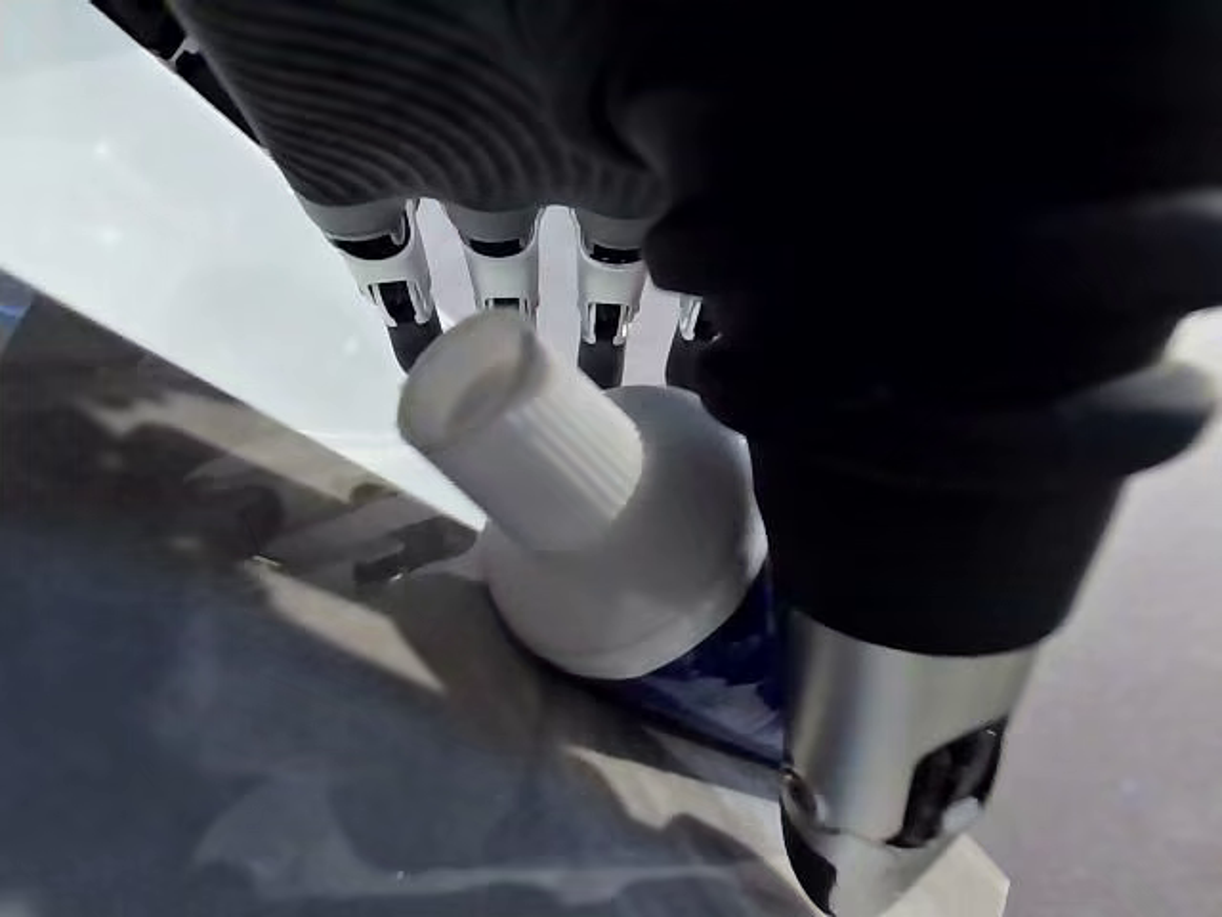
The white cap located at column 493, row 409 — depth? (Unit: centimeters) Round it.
About 8 cm.

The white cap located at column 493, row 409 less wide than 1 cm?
No

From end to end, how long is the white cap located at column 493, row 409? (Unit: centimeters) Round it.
Somewhere around 4 cm.

